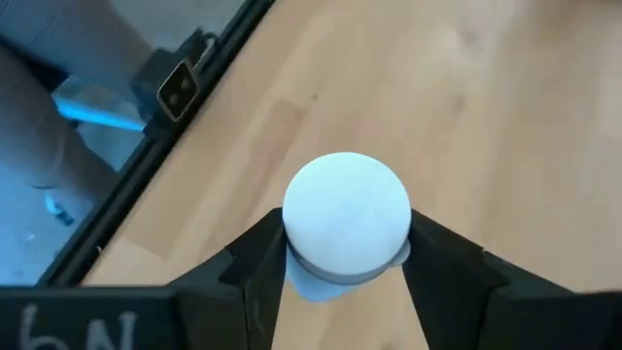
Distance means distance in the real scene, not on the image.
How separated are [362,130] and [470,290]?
249 millimetres

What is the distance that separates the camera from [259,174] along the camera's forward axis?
0.925ft

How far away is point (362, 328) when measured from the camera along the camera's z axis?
0.237m

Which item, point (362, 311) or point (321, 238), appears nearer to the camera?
point (321, 238)

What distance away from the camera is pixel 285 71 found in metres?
0.322

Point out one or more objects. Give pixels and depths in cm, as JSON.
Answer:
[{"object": "white bottle", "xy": [346, 224], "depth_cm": 9.2}]

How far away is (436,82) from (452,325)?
30.6cm

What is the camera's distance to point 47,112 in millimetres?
473

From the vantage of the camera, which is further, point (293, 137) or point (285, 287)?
point (293, 137)

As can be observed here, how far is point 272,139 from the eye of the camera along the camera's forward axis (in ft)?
0.967

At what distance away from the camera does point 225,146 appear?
0.951ft

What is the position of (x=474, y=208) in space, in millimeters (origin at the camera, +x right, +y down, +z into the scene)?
(150, 31, 283)

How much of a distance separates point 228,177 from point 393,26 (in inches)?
9.71

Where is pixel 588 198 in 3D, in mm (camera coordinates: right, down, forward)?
(265, 24, 295)

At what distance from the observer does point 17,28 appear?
1.381ft

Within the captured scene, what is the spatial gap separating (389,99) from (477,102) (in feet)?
0.308

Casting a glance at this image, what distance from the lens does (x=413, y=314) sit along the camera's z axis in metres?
0.245

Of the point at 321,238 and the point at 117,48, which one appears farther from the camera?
the point at 117,48
